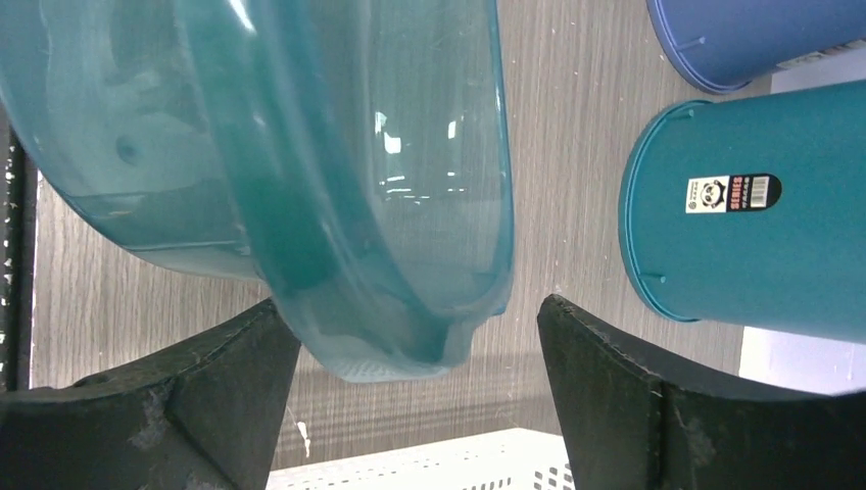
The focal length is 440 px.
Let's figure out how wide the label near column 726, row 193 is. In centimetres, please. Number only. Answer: 2.9
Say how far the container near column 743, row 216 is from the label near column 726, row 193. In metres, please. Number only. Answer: 0.024
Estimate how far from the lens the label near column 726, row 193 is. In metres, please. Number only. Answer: 0.356
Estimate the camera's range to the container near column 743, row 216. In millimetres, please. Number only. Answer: 345
